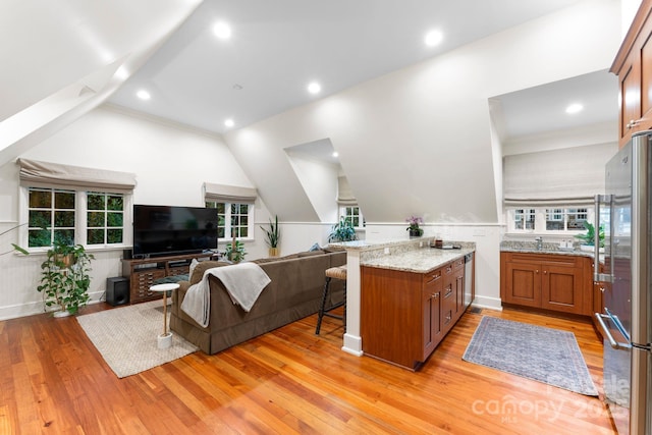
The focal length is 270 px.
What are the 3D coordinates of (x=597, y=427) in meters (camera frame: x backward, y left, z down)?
(-1.75, -1.74, 1.34)

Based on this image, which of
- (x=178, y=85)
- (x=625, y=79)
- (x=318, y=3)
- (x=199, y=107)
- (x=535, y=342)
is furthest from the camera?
(x=199, y=107)

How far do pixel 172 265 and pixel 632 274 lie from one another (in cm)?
552

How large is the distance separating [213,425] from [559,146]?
5.59m

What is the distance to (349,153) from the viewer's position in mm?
4727

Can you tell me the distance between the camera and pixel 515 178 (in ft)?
15.1

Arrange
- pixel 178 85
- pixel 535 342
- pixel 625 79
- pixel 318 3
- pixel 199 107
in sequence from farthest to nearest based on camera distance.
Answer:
pixel 199 107 > pixel 178 85 > pixel 535 342 > pixel 318 3 > pixel 625 79

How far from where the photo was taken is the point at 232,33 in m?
2.74

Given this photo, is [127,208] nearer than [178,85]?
No

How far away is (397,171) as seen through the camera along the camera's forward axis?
4.52 metres

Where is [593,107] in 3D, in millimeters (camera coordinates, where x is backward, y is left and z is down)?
(-3416, -3340, -1374)

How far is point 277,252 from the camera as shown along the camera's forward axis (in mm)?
7172

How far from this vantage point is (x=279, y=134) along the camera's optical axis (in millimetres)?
5258

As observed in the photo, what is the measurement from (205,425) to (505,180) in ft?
17.3

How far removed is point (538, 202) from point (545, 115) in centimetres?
138

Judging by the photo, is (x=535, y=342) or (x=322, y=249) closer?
(x=535, y=342)

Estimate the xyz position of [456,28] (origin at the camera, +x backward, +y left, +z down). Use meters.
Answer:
(-2.66, -1.27, -1.84)

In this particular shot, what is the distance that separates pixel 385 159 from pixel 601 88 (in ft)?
8.32

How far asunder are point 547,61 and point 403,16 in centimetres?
154

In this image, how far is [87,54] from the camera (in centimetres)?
169

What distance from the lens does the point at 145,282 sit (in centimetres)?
442

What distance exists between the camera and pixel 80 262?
4.15 meters

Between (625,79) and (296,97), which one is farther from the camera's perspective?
(296,97)
